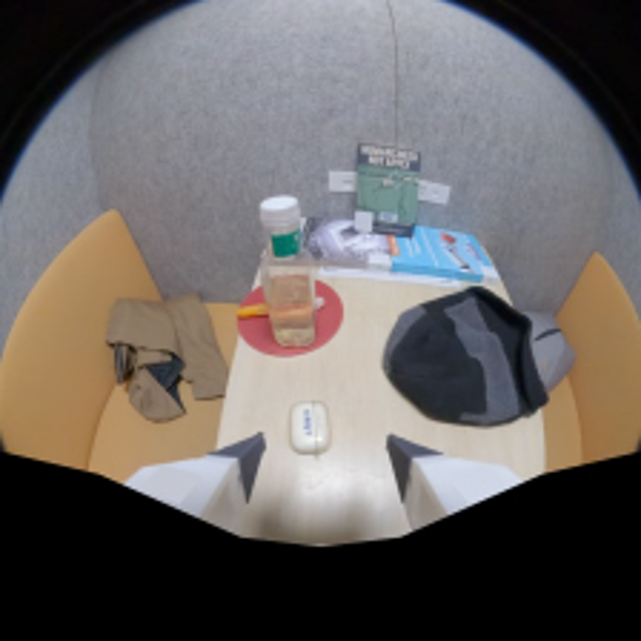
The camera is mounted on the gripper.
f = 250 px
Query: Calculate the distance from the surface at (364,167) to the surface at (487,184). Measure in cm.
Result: 32.0 cm
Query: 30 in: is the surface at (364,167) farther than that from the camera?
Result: Nope
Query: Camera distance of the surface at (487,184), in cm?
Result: 43.9 cm
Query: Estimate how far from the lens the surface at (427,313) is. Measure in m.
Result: 0.345 m
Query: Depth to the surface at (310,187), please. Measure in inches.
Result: 21.0 in
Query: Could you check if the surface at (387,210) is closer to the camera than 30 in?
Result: Yep
